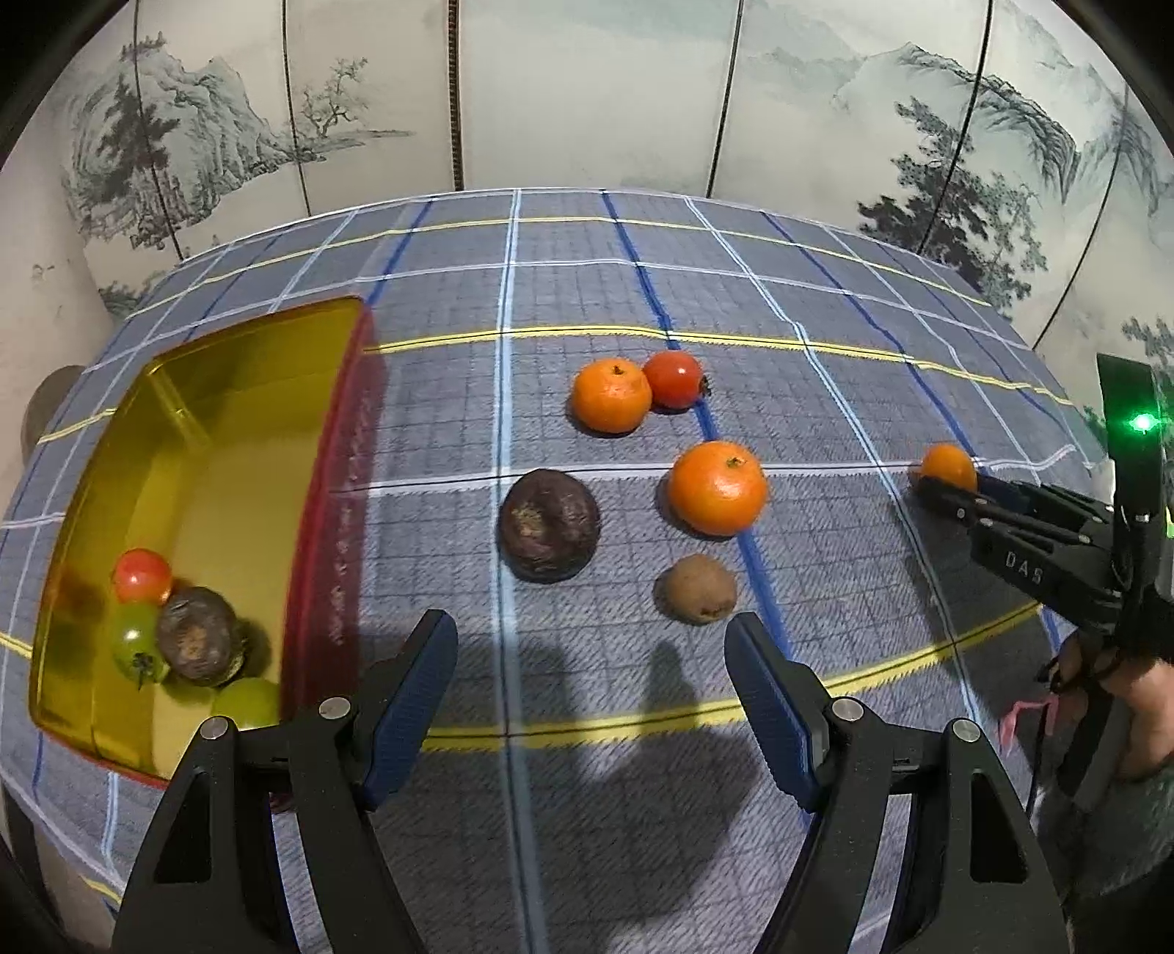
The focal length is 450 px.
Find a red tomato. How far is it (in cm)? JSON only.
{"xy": [674, 376], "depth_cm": 21.4}
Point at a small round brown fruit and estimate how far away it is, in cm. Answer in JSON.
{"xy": [548, 521], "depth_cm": 15.9}
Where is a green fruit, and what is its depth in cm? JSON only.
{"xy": [250, 700], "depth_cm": 10.6}
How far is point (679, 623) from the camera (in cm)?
16.5
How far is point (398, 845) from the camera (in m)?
0.109
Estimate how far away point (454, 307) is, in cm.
28.4
